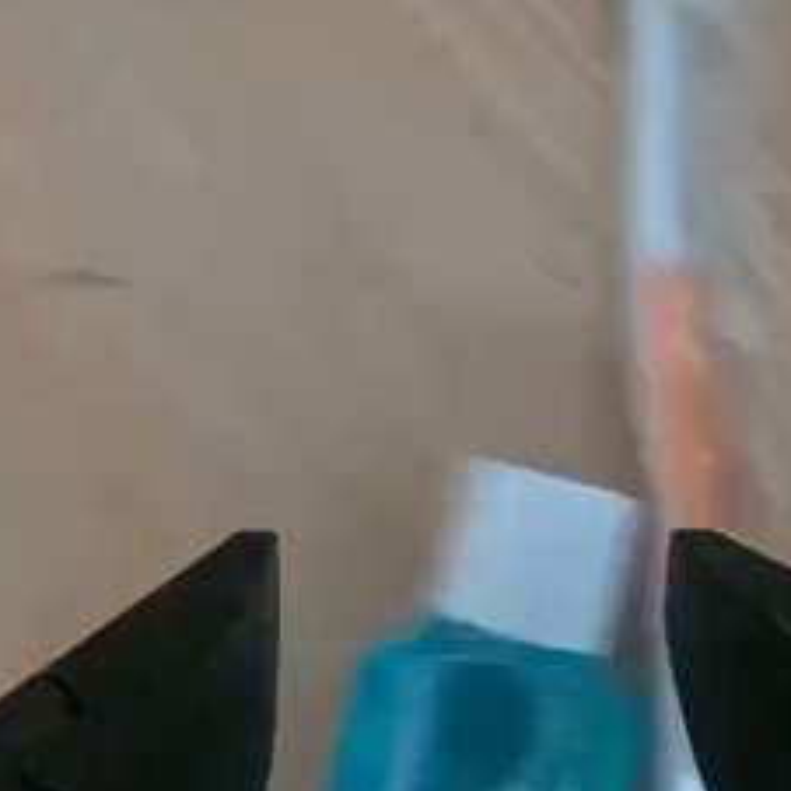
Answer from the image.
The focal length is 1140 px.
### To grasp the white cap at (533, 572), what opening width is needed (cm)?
2.2 cm

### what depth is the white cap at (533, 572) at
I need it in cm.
13.3 cm

